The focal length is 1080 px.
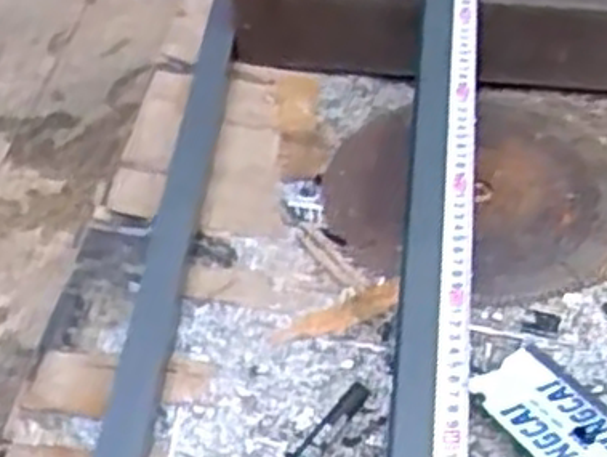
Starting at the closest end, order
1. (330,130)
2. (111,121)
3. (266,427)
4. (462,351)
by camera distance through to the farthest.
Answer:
(462,351), (266,427), (330,130), (111,121)

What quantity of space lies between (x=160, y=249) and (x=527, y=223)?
27.9cm

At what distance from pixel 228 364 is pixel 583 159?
0.352 metres

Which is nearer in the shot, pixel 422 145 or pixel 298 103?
pixel 422 145

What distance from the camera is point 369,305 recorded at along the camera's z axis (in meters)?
0.770

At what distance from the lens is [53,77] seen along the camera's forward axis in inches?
84.98

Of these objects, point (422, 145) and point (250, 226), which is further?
point (250, 226)

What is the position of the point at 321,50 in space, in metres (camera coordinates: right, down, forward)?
(0.016, -0.153, 0.943)

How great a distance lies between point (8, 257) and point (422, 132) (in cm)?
122.4

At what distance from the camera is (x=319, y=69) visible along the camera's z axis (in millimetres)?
970

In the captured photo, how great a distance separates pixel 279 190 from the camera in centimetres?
85.8

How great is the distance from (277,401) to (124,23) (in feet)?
5.415

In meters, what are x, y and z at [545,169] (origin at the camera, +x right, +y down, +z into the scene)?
(0.197, -0.049, 0.869)

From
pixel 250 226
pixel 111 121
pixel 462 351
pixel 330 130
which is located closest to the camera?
pixel 462 351

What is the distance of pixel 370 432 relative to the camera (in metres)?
0.685

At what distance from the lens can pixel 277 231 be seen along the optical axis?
83.2 centimetres

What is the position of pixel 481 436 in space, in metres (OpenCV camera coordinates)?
(0.114, 0.134, 0.681)

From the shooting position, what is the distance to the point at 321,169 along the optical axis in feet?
2.870

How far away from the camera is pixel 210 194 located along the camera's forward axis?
857 mm

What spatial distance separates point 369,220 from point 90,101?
4.434 ft

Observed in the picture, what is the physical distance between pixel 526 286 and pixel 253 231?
21.1 cm

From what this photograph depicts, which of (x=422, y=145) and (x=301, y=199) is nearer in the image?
(x=422, y=145)

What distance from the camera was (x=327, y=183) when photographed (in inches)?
34.01
